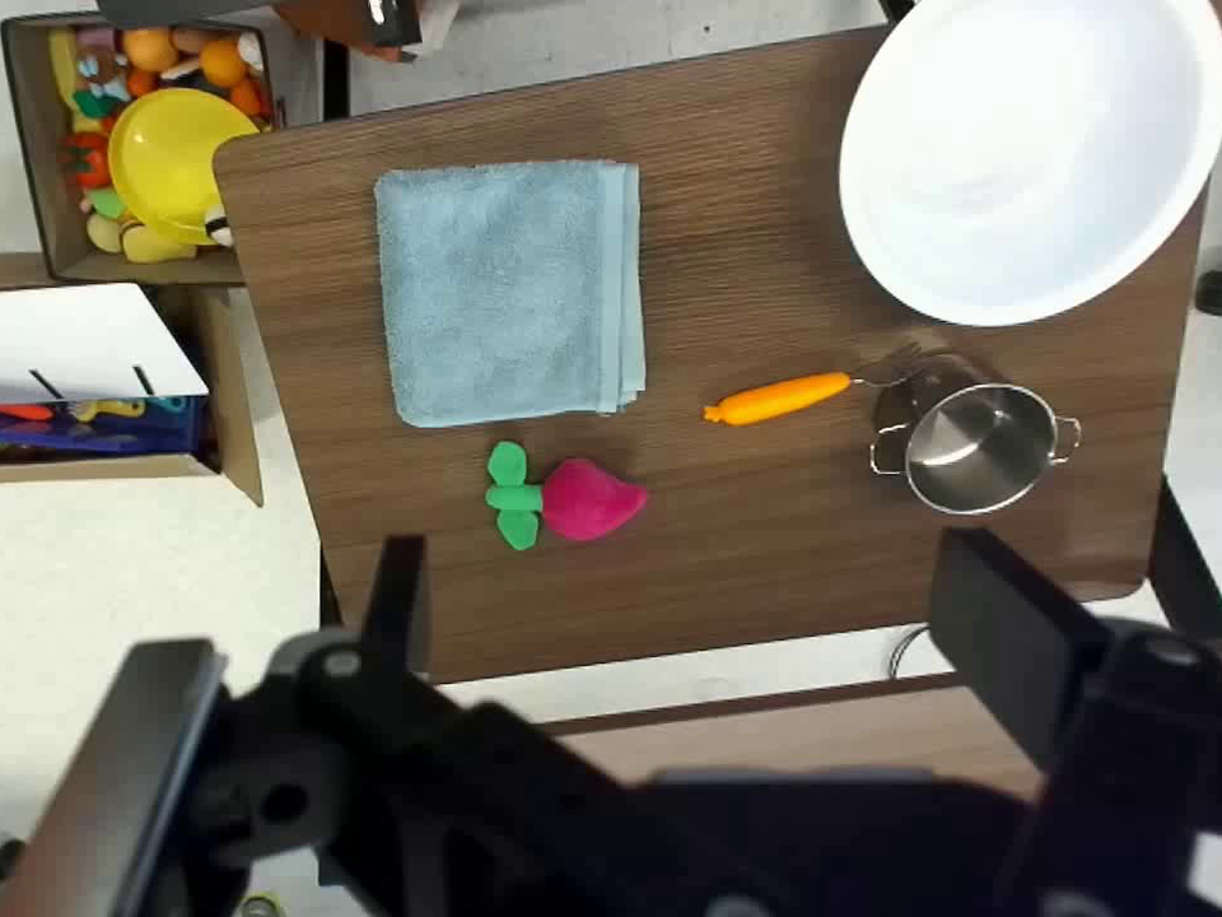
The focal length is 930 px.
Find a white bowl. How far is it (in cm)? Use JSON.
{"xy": [1027, 153], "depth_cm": 58.5}
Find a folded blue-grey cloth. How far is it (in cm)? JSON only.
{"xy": [512, 293], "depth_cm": 61.2}
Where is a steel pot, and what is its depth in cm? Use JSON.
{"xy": [979, 448], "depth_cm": 64.2}
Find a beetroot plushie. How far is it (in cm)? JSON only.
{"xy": [589, 499], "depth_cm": 65.8}
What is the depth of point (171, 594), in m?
1.670
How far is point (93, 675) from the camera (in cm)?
175.7
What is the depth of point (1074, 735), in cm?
9.7
